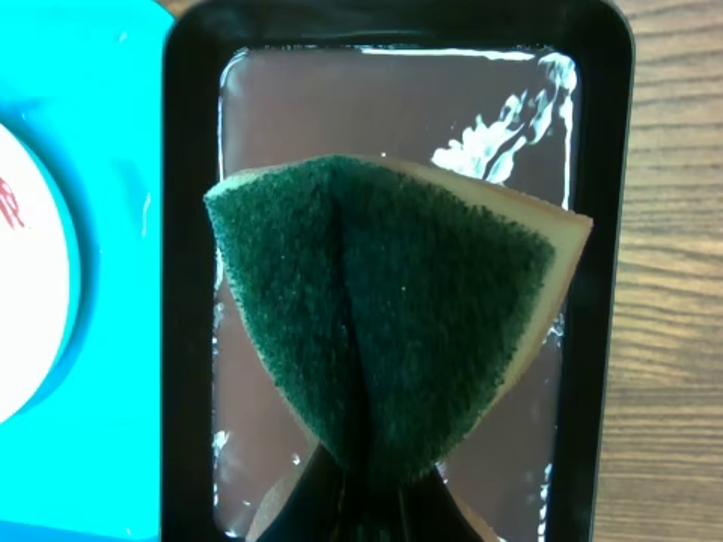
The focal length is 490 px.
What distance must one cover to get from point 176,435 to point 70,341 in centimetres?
9.2

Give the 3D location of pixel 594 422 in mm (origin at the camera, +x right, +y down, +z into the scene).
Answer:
(96, 62, 198)

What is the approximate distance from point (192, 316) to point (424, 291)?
191mm

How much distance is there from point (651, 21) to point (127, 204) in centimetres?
26.5

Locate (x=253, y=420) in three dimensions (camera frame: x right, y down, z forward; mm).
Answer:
(-56, 78, 255)

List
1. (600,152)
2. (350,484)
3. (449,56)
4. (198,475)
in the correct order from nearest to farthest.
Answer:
(350,484)
(600,152)
(449,56)
(198,475)

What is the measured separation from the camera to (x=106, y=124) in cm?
25.4

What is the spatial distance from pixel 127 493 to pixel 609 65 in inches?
12.51

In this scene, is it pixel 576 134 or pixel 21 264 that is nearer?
pixel 576 134

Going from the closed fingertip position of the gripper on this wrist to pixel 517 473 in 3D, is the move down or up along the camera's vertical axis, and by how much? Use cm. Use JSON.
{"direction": "down", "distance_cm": 6.4}

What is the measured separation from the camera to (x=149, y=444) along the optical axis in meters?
0.267

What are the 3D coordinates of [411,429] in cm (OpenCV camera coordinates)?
(0.7, 2.2, 6.8)

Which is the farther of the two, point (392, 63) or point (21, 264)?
point (21, 264)

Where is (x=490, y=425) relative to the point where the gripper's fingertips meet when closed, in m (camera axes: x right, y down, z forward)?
(0.061, 0.040, 0.139)

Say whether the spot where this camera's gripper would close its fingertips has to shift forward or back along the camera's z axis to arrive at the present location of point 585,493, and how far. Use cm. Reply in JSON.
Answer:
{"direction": "forward", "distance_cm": 10.9}

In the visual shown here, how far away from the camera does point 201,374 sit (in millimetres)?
245

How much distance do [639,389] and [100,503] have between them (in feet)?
0.957

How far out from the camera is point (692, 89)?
0.211 metres

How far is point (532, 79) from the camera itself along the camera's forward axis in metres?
0.217

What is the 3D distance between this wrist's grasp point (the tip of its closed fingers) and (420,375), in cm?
3.5

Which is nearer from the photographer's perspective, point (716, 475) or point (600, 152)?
point (600, 152)

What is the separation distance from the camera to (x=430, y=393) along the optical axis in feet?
0.220

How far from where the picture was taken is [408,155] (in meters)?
0.230

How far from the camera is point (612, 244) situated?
0.189 meters

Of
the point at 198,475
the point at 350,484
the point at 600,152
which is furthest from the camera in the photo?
the point at 198,475

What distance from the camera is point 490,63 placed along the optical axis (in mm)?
220

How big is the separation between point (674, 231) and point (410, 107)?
0.435 ft
